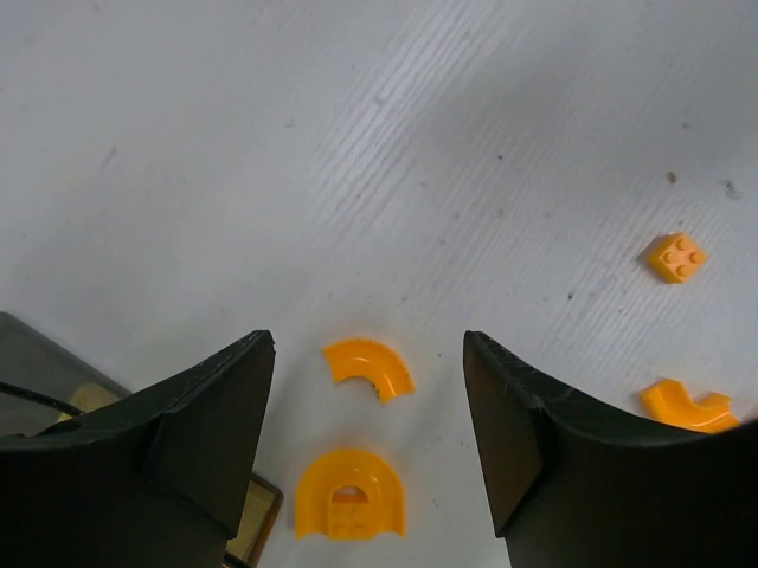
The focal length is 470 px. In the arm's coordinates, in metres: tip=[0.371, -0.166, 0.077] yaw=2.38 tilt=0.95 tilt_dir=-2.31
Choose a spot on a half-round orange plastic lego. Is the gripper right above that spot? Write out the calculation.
Half-round orange plastic lego: pixel (667, 401)
Where the gripper would land: (373, 335)
Offset right in the picture ~ 0.129 m
Offset up in the picture ~ -0.029 m
Picture right, in the arm's axes = (cos(yaw), sin(yaw)) = (cos(2.38), sin(2.38)) = (-0.724, 0.690)
Picture up, in the arm's axes = (-sin(yaw), cos(yaw)) = (-0.690, -0.724)
Move = offset right * picture right + offset up * picture up = 0.129 * (-0.724, 0.690) + (-0.029) * (-0.690, -0.724) = (-0.073, 0.110) m
Goal = tip + move = (0.371, -0.166) + (-0.073, 0.110) = (0.298, -0.056) m
Length of the move = sqrt((-0.073)**2 + 0.110**2) = 0.132 m
Lined up (within 0.02 m)? 0.132 >= 0.02, so no
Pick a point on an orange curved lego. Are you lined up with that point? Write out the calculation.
Orange curved lego: pixel (351, 497)
Where the gripper would land: (373, 335)
Offset right in the picture ~ -0.010 m
Offset up in the picture ~ -0.070 m
Picture right, in the arm's axes = (cos(yaw), sin(yaw)) = (cos(2.38), sin(2.38)) = (-0.724, 0.690)
Picture up, in the arm's axes = (-sin(yaw), cos(yaw)) = (-0.690, -0.724)
Move = offset right * picture right + offset up * picture up = -0.010 * (-0.724, 0.690) + (-0.070) * (-0.690, -0.724) = (0.056, 0.044) m
Goal = tip + move = (0.371, -0.166) + (0.056, 0.044) = (0.427, -0.122) m
Length of the move = sqrt(0.056**2 + 0.044**2) = 0.071 m
Lined up (within 0.02 m)? 0.071 >= 0.02, so no
